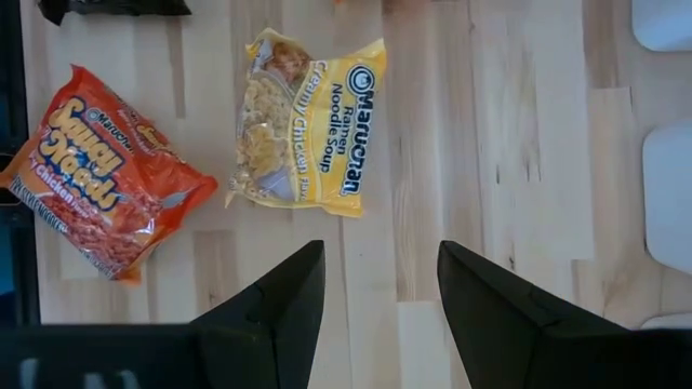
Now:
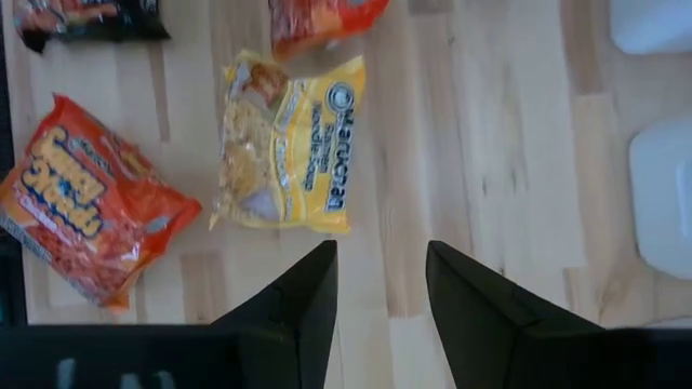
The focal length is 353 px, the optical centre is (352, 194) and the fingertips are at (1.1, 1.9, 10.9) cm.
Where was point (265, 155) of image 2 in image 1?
[283, 134]
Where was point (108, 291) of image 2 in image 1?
[122, 264]
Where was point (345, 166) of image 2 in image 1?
[362, 149]
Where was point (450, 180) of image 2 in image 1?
[464, 168]
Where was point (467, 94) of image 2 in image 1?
[485, 82]
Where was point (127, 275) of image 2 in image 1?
[141, 248]
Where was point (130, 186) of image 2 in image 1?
[147, 160]
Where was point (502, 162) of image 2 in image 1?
[516, 152]
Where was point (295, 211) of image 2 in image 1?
[311, 192]
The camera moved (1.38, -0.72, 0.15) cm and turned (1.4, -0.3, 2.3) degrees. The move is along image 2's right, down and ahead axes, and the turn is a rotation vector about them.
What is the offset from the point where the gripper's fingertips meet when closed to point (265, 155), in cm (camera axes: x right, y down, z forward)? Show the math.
Same point in image 1: (283, 134)
Lens distortion: small
With the camera's turn undone = (283, 134) rotated by (-1.4, 0.3, -2.3) degrees = (283, 146)
Parallax in x = 283 − 265 = 18 px
Pixels from centre = 283 − 352 = -69 px
Depth = (focal length × move right − pixels from centre × move ahead) ÷ parallax = (353 × 1.38 − (-69) × 0.15) ÷ 18 = (487.14 − (-10.35)) ÷ 18 = 497.49 ÷ 18 = 27.6 cm
Right of the camera = (x − centre x) × depth ÷ focal length = (265 − 352) × 27.6 ÷ 353 = -6.8 cm
Down from the camera = (y − centre y) × depth ÷ focal length = (155 − 194) × 27.6 ÷ 353 = -3.0 cm
From the fingertips = (right, down, depth) − fingertips = (-6.8, -3.0, 27.6) − (1.1, 1.9, 10.9) = (-7.9, -4.9, 16.7) cm
Is that point where the fingertips would close? no
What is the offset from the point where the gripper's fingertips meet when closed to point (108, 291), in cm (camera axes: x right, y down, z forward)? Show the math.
Same point in image 1: (122, 264)
Lens distortion: small
With the camera's turn undone = (122, 264) rotated by (-1.4, 0.3, -2.3) degrees = (127, 282)
Parallax in x = 127 − 108 = 19 px
Pixels from centre = 127 − 352 = -225 px
Depth = (focal length × move right − pixels from centre × move ahead) ÷ parallax = (353 × 1.38 − (-225) × 0.15) ÷ 19 = (487.14 − (-33.75)) ÷ 19 = 520.89 ÷ 19 = 27.4 cm
Right of the camera ≈ -19.2 cm
Down from the camera ≈ 7.6 cm
From the fingertips = (right, down, depth) − fingertips = (-19.2, 7.6, 27.4) − (1.1, 1.9, 10.9) = (-20.3, 5.7, 16.5) cm
Is that point where the fingertips would close? no
